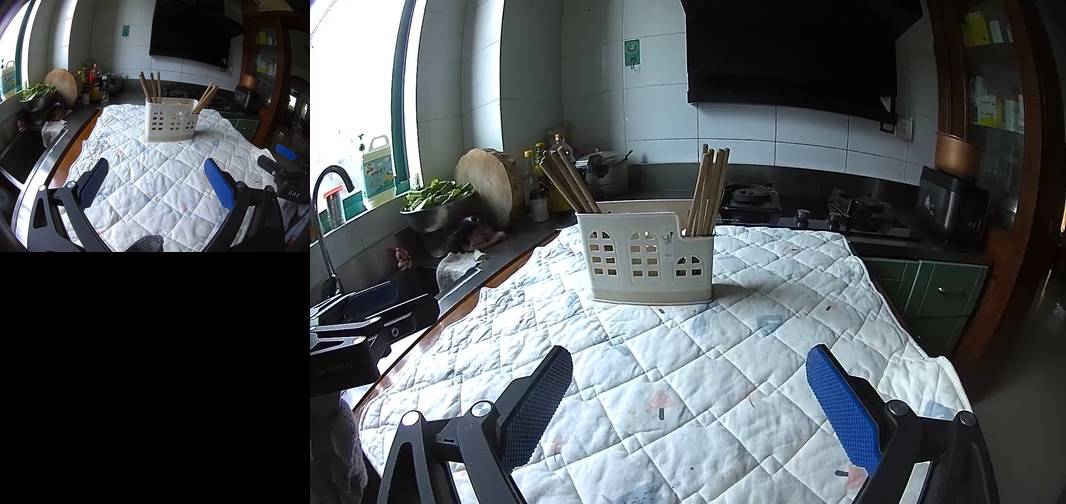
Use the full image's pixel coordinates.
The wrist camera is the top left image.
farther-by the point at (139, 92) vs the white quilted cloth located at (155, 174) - 826 millimetres
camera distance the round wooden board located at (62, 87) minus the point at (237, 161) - 223 millimetres
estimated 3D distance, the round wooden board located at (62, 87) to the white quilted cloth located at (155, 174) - 751 millimetres
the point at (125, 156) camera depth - 338 millimetres
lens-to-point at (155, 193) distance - 240 millimetres
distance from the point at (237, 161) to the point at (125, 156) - 378 millimetres
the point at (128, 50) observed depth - 989 millimetres
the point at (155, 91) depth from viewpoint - 314 millimetres
